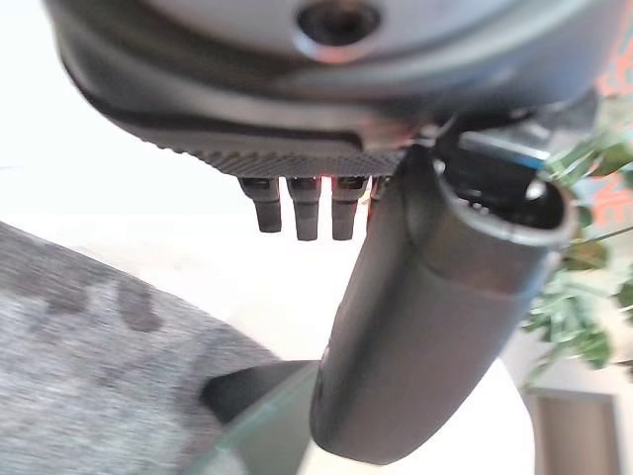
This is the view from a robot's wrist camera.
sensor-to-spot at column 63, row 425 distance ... 14.8 in
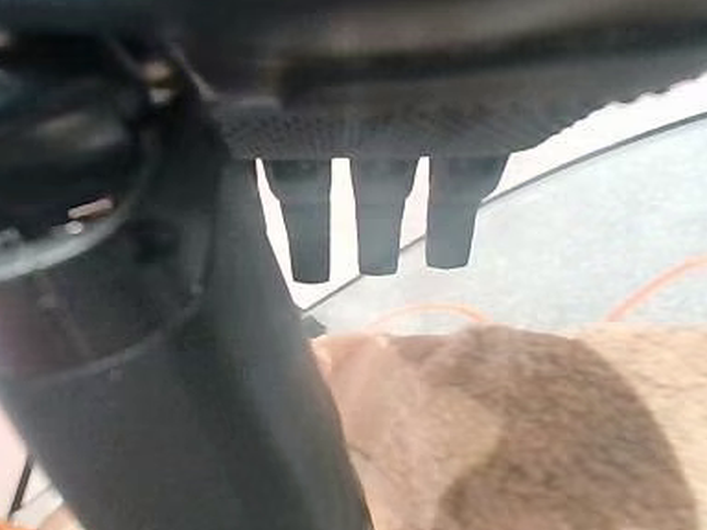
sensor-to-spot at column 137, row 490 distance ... 2.6 in
